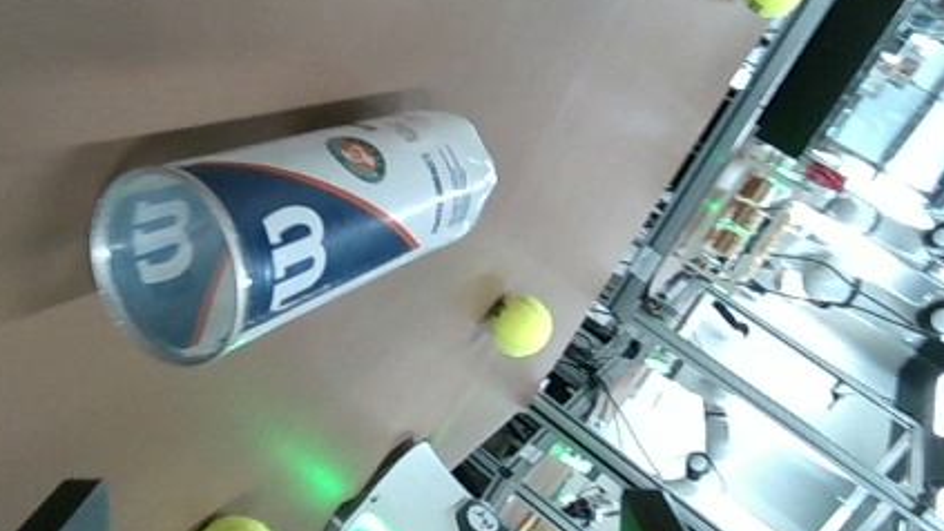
Hey, how wide's the can (inches)?
2.6
I'd like the distance from the camera to the can. Give it in inches.
11.8
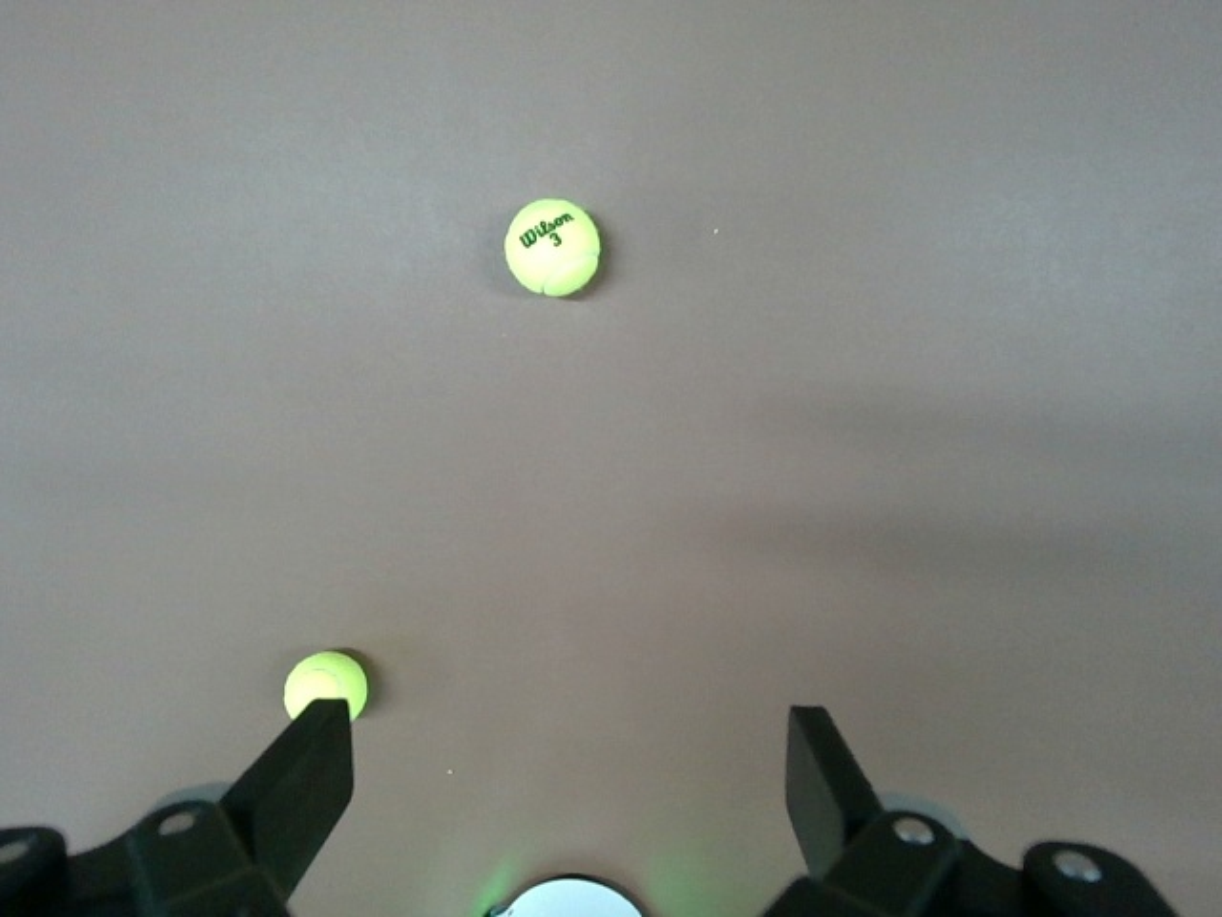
Hey, how wide's the tennis ball at 554,247 (inches)?
2.7
I'd like the distance from the camera to the tennis ball at 554,247. Give it in inches.
20.3
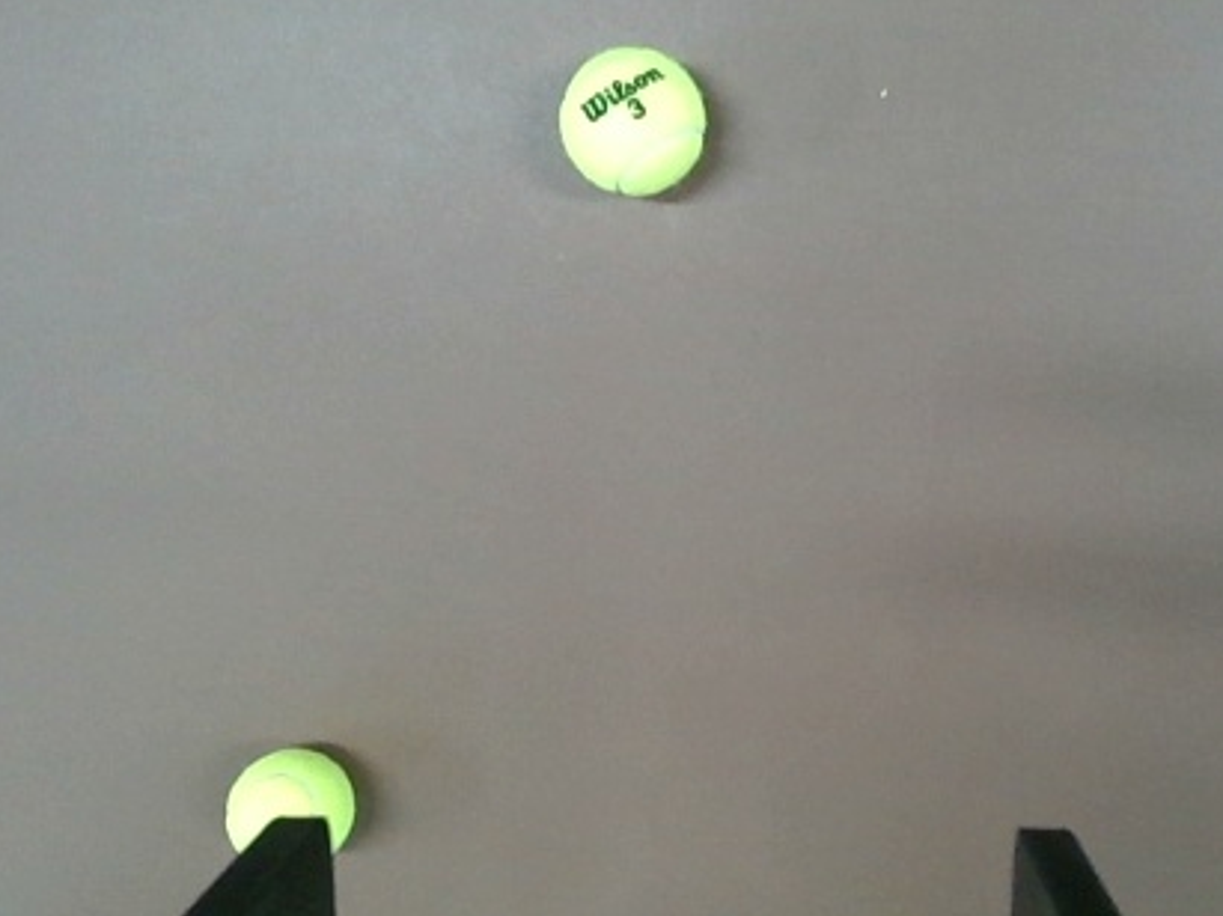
I'd like the distance from the camera to the tennis ball at 635,102. Give it in inches.
20.5
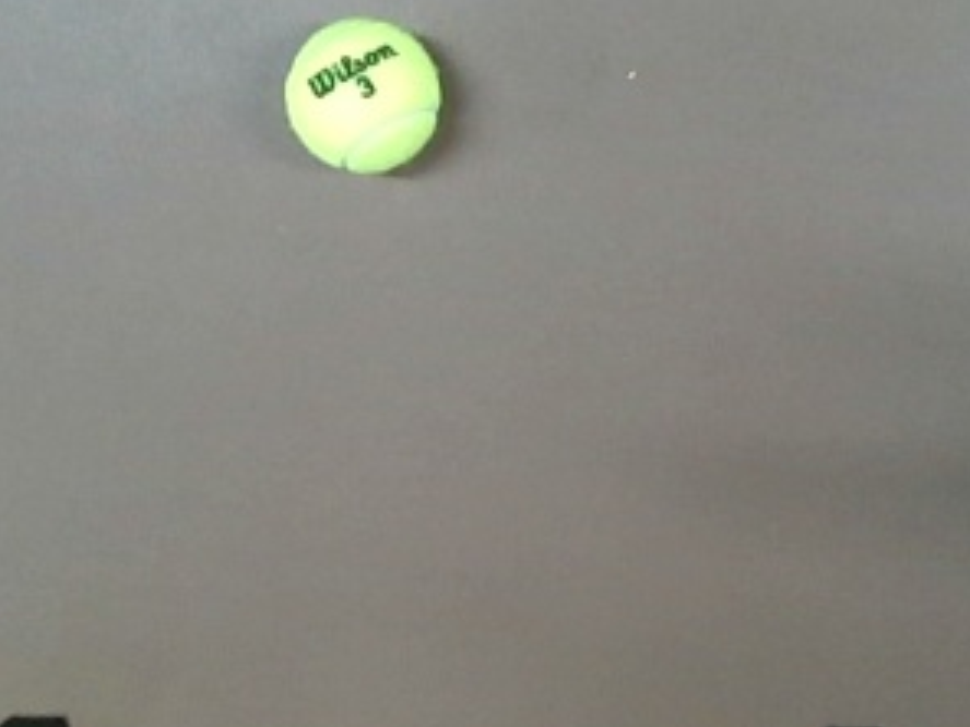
I'd like the distance from the camera to the tennis ball at 362,90. Give it in inches.
21.5
